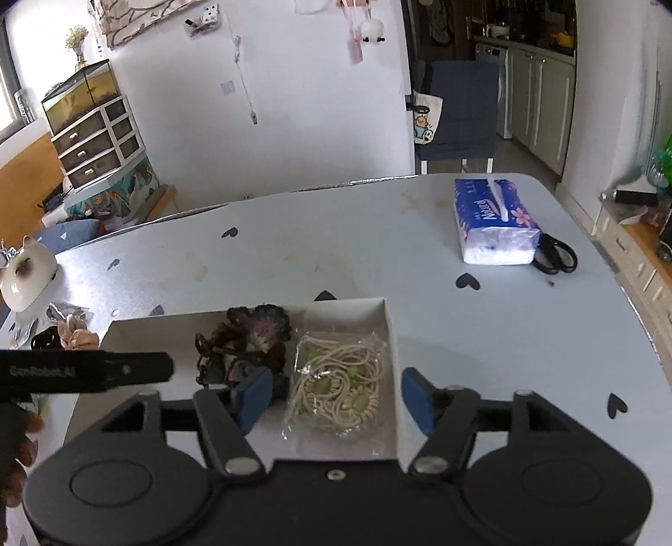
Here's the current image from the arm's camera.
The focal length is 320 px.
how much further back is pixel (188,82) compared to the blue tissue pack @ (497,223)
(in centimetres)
About 72.9 cm.
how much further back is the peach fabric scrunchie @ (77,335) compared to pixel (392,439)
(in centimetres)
About 10.8 cm.
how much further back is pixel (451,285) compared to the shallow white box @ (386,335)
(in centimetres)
About 6.7 cm.
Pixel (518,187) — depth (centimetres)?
About 45.4 cm.
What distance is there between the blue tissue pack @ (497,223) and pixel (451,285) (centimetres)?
About 8.6 cm.
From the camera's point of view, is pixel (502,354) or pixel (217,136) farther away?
Pixel (217,136).
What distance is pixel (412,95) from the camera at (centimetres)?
About 114.6 cm.
